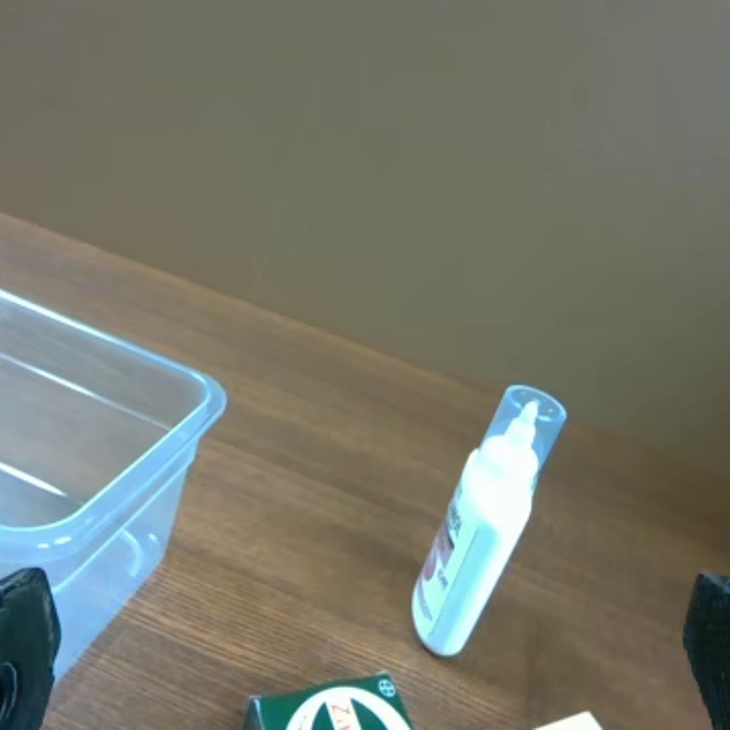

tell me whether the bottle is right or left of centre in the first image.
Right.
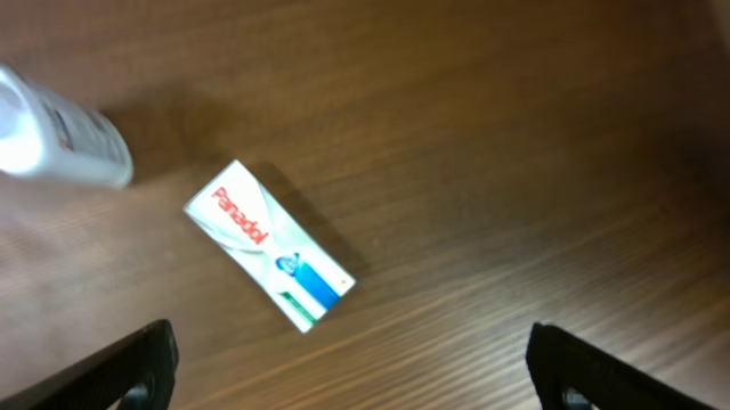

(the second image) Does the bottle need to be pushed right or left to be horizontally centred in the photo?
Right.
